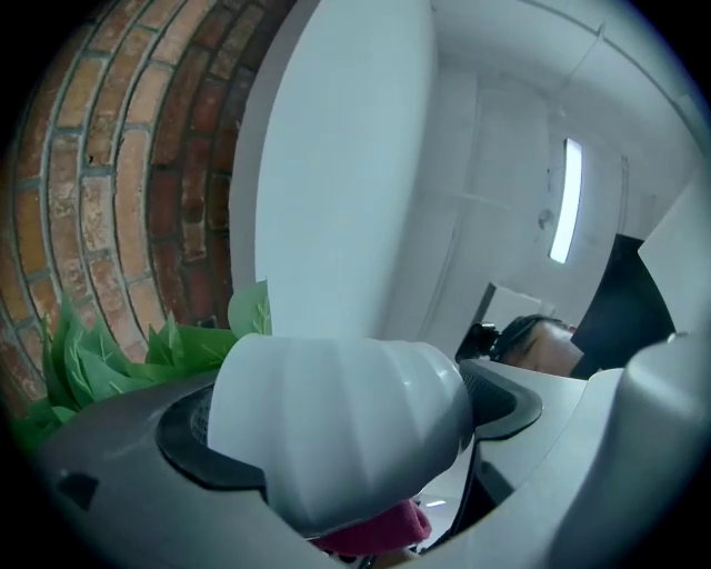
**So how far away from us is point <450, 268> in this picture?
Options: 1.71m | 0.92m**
1.71m

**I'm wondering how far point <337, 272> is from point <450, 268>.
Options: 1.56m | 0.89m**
1.56m

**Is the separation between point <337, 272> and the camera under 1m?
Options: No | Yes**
Yes

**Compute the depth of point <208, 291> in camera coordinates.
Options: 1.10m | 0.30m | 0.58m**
0.30m

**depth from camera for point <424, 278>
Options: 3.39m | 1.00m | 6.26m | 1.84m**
1.84m

